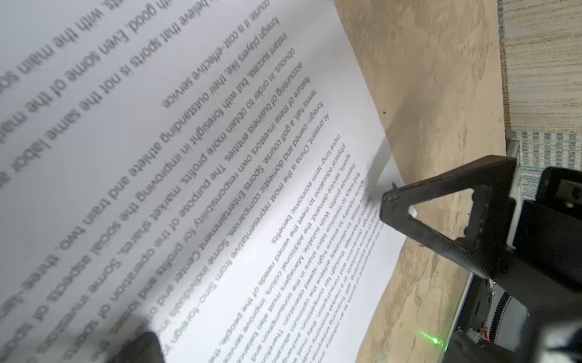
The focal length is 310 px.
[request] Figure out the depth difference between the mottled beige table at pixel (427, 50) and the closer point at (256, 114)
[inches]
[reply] 3.7 in
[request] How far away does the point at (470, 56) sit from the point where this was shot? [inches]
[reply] 10.7 in
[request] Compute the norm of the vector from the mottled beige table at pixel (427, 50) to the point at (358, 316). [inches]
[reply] 6.9 in
